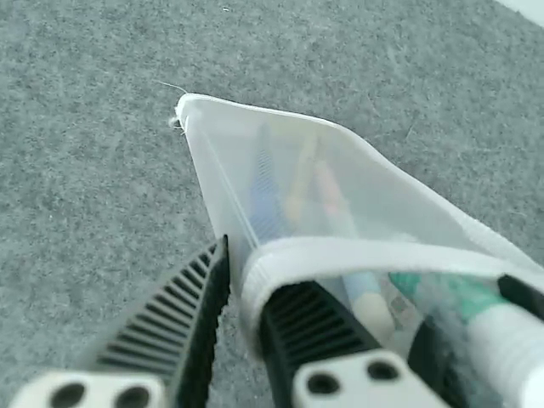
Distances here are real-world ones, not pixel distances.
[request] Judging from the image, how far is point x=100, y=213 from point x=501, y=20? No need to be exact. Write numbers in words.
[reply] thirty-five centimetres
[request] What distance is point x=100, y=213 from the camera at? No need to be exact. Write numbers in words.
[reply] twenty-five centimetres
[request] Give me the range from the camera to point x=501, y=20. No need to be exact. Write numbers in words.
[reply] thirty-two centimetres
